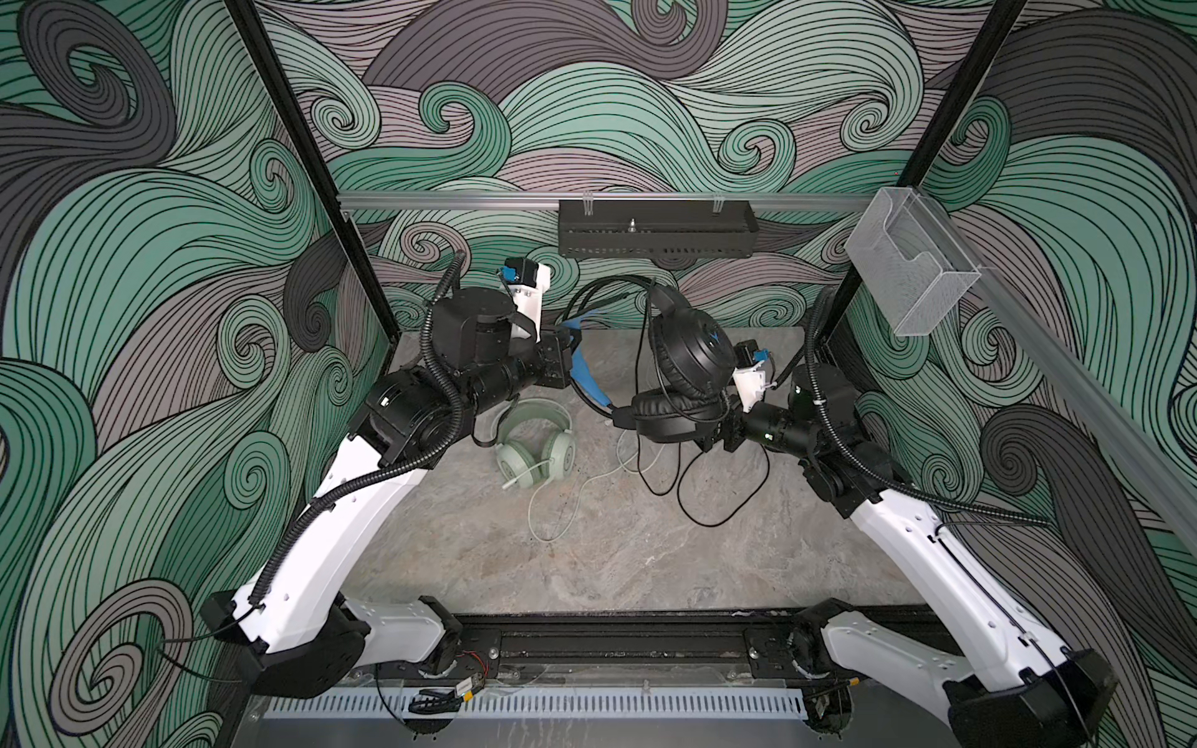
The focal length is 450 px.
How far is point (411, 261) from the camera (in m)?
1.125
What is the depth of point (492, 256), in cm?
112.1
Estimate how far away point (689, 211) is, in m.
0.985
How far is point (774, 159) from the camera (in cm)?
93.6
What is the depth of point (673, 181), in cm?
97.3
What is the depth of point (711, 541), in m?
0.878
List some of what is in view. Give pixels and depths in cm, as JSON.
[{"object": "aluminium horizontal rail", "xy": [357, 201], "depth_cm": 96.9}]
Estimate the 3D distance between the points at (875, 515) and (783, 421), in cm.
15.0
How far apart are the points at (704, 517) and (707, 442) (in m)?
0.356
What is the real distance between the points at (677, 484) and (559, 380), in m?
0.543
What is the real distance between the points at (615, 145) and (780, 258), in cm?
51.2
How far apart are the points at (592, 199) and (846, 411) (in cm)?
66.6
